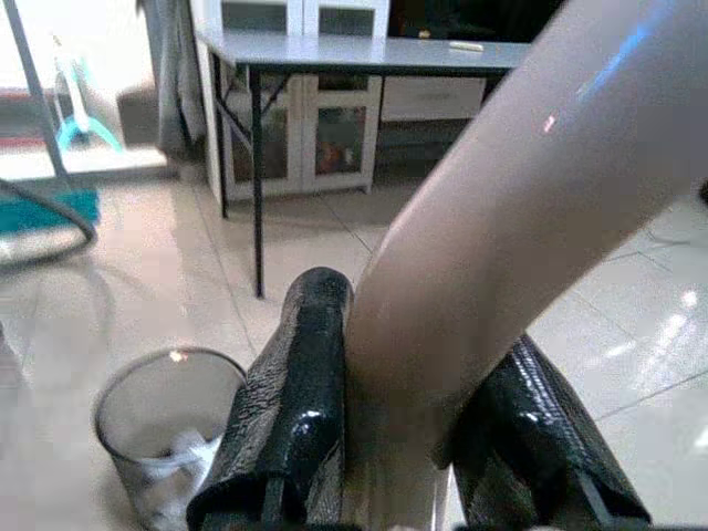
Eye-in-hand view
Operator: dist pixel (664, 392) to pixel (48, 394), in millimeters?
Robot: Around 1383 mm
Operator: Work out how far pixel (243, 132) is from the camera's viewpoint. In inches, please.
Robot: Around 47.5 in
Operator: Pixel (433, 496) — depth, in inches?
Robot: Around 3.2 in
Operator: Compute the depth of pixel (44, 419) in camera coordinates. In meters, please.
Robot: Around 0.912 m
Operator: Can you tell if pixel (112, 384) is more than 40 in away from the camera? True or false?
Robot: False
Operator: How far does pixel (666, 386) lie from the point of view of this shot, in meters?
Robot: Around 1.067 m
